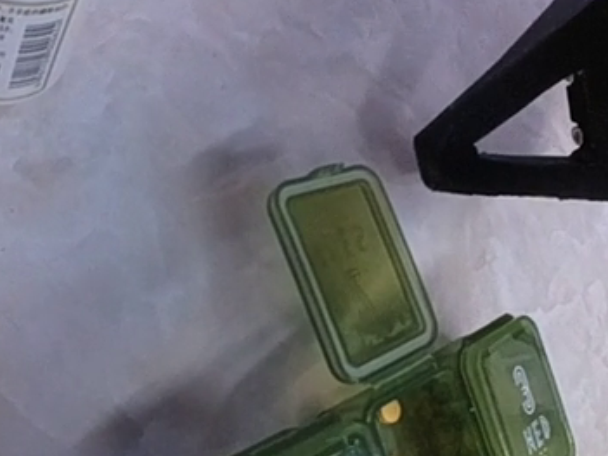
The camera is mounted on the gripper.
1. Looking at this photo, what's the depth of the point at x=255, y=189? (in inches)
Roughly 5.5 inches.
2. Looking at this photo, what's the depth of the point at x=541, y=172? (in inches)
Roughly 5.7 inches.
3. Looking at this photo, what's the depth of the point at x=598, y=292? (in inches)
Roughly 8.2 inches.
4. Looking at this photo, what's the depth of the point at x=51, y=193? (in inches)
Roughly 4.5 inches.
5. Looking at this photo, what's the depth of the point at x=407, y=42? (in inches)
Roughly 7.7 inches.
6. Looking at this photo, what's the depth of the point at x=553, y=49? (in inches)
Roughly 5.3 inches.
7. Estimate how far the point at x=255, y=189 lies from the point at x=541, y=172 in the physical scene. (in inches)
Roughly 2.8 inches.
